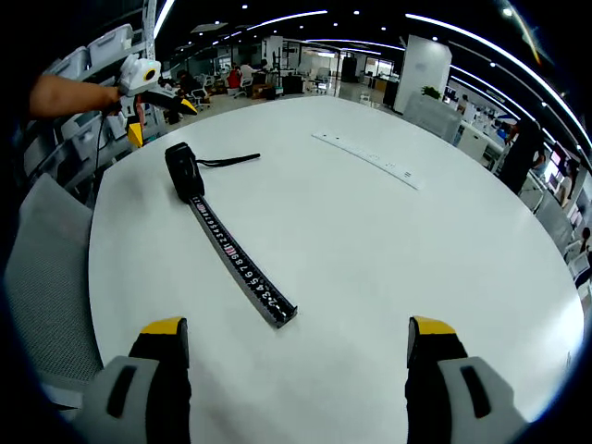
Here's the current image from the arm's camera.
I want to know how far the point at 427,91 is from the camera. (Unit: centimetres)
212.1 centimetres from the camera.

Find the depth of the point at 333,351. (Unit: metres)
I'd estimate 0.156 metres.

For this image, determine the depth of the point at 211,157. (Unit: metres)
Maybe 0.380 metres.

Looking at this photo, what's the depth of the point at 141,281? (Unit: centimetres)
The point at 141,281 sits about 18.4 centimetres away.

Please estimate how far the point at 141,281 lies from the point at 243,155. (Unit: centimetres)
Looks like 30.9 centimetres.

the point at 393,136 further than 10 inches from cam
Yes

